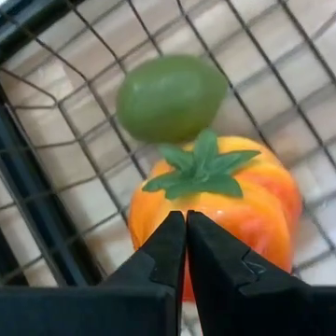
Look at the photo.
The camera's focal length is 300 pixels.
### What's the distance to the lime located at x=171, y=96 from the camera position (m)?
0.149 meters

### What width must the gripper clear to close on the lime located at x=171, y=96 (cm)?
5.1 centimeters

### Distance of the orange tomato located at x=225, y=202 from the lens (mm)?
116 millimeters

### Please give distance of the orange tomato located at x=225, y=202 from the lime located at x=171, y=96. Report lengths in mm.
62 millimeters

